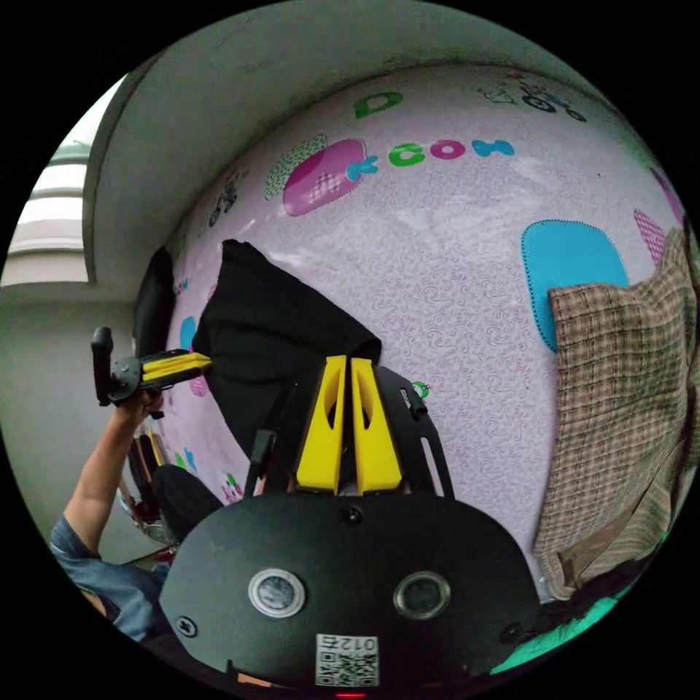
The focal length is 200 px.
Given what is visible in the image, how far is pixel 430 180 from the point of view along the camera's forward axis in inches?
5.85

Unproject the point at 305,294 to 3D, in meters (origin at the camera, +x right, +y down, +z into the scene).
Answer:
(-0.047, -0.067, 0.211)

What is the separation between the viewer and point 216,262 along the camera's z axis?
0.33 metres

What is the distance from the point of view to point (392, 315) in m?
0.18

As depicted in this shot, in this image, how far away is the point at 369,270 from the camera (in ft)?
0.60

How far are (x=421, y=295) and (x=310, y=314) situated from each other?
112 millimetres

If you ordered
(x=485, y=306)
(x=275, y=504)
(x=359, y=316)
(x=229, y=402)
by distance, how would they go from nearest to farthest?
(x=275, y=504) < (x=485, y=306) < (x=359, y=316) < (x=229, y=402)

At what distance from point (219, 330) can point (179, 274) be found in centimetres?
41.9

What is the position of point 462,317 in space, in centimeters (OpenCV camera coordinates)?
(9.2, -3.1, 14.8)

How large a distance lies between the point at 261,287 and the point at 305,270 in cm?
6.3

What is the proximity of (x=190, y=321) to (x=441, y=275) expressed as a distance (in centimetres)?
51.3

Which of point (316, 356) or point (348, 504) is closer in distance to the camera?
point (348, 504)

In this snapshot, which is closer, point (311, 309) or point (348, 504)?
point (348, 504)

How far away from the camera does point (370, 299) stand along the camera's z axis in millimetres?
185

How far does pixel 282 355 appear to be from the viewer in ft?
0.75

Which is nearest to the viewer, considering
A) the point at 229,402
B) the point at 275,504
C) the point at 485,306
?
the point at 275,504

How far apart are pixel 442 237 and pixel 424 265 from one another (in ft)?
0.10

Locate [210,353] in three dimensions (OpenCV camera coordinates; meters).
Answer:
(-0.237, -0.005, 0.302)

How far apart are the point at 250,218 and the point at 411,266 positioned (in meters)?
0.30

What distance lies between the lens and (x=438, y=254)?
15.3cm

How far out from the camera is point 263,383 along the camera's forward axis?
24.5cm

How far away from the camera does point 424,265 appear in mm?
160
